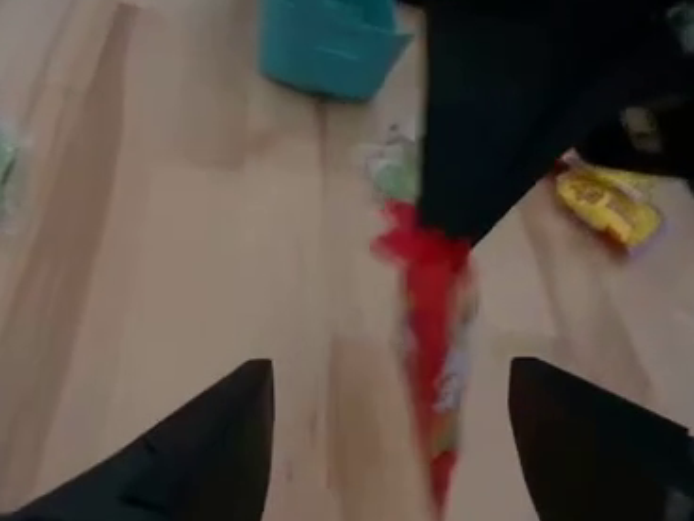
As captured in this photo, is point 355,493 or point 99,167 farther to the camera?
point 99,167

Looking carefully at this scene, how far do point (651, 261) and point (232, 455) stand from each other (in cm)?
40.6

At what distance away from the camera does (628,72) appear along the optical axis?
161mm

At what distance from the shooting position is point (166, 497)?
0.198 feet

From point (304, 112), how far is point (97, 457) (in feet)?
0.842

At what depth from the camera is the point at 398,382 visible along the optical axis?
0.285 metres

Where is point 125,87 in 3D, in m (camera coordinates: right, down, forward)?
(-0.131, -0.102, 0.359)

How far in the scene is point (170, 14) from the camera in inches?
16.77

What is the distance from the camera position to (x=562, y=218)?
16.38 inches

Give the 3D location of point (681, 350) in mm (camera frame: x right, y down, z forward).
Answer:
(199, 54, 367)

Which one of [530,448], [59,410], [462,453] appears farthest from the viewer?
[462,453]

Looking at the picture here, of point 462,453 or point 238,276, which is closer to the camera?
point 462,453

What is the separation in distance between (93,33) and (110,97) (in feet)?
0.210

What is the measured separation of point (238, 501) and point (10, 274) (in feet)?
0.721

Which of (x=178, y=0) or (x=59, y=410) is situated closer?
(x=59, y=410)

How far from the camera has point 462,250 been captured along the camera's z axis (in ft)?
0.496

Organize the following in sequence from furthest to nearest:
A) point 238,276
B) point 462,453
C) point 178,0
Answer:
point 178,0 → point 238,276 → point 462,453

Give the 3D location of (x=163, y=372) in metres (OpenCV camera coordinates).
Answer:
(-0.076, 0.047, 0.249)

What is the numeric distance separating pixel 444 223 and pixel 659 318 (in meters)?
0.284

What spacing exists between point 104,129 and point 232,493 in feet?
0.975

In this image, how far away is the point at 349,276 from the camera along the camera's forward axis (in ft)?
1.045

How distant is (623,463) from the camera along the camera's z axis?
0.071 m

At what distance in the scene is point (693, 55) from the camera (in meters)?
0.171
